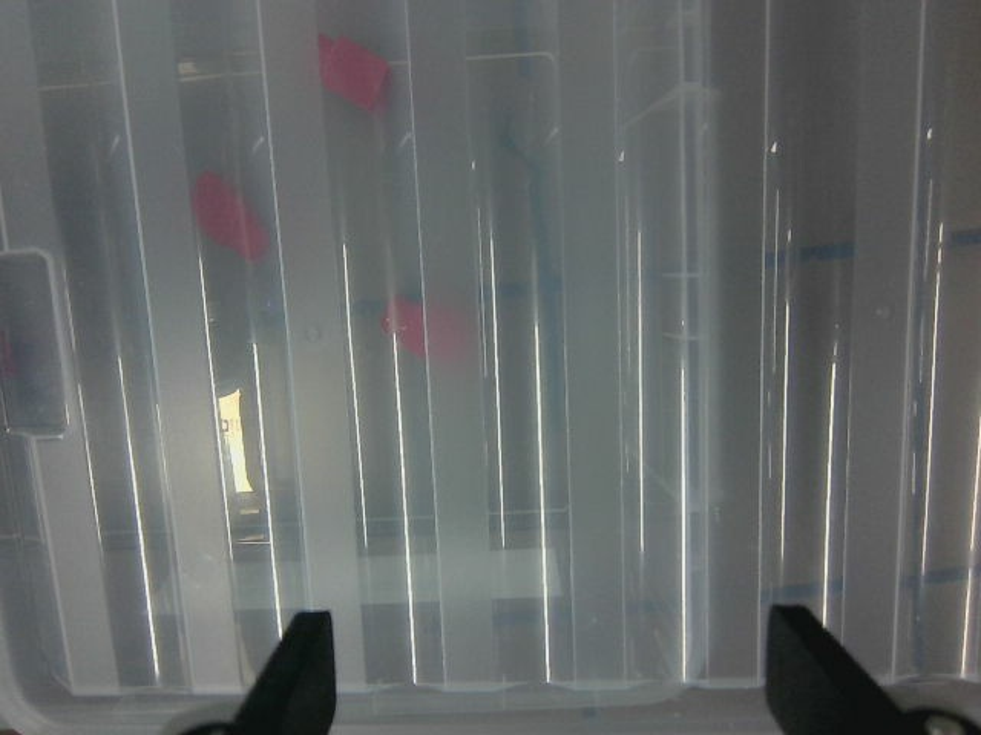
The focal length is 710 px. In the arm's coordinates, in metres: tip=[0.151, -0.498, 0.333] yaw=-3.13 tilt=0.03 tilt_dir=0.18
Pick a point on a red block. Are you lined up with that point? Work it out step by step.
Red block: pixel (353, 72)
Going straight down, the gripper lands at: (532, 459)
Offset right in the picture ≈ -0.074 m
Offset up in the picture ≈ 0.170 m
Picture right, in the arm's axes = (cos(yaw), sin(yaw)) = (cos(-3.13), sin(-3.13)) = (-1.000, -0.012)
Picture up, in the arm's axes = (-sin(yaw), cos(yaw)) = (0.012, -1.000)
Move = offset right × picture right + offset up × picture up = -0.074 × (-1.000, -0.012) + 0.170 × (0.012, -1.000) = (0.076, -0.169) m
New position = tip + move = (0.151, -0.498) + (0.076, -0.169) = (0.227, -0.667) m
Length of the move = √(0.076² + (-0.169)²) = 0.185 m
Lined up (within 0.02 m)? 0.185 ≥ 0.02, so no
